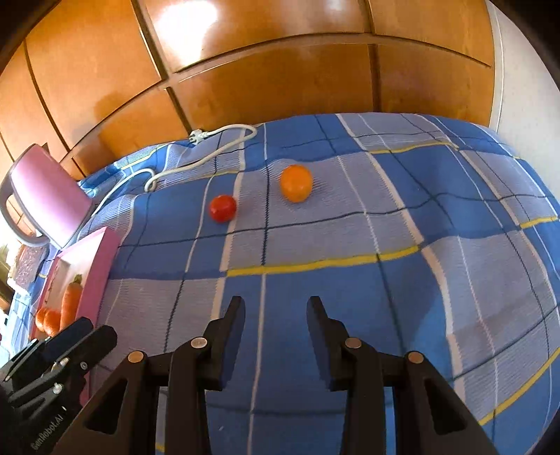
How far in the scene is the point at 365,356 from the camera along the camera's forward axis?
6.6cm

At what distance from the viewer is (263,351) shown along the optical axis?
129 mm

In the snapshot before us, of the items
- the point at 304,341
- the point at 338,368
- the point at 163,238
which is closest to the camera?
the point at 338,368

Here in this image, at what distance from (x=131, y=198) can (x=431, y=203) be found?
38.7cm

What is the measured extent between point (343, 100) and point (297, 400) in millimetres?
445

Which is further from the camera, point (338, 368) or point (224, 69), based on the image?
point (224, 69)

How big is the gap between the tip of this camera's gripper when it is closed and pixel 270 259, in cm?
5.4

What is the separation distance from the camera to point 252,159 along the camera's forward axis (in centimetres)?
27.3

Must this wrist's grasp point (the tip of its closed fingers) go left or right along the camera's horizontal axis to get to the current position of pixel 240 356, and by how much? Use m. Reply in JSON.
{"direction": "left", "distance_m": 0.024}

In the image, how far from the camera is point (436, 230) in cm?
14.5

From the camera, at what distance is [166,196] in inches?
10.33

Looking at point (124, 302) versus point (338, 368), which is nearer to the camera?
point (338, 368)

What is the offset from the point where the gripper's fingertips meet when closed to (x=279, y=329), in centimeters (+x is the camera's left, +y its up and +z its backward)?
(-0.2, -2.1, -0.8)

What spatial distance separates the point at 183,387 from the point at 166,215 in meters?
0.24

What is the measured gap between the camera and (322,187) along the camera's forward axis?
0.708ft

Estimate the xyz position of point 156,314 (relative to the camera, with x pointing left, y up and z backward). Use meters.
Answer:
(0.106, -0.063, -0.164)

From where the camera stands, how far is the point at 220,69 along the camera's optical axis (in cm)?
28.0

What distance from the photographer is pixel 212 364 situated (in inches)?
2.63

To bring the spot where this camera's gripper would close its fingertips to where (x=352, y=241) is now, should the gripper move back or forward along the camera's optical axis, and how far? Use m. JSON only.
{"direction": "forward", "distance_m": 0.039}

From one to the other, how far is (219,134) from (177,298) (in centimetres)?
28.6

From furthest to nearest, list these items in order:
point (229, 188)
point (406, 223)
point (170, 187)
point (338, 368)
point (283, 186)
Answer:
1. point (170, 187)
2. point (229, 188)
3. point (283, 186)
4. point (406, 223)
5. point (338, 368)

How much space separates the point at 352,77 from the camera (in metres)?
0.29

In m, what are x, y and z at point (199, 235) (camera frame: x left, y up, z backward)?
(0.079, 0.010, -0.214)

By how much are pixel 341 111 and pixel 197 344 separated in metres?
0.43

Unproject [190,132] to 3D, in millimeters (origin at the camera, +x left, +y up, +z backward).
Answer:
(176, 233, -382)

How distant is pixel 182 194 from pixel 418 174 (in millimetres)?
290
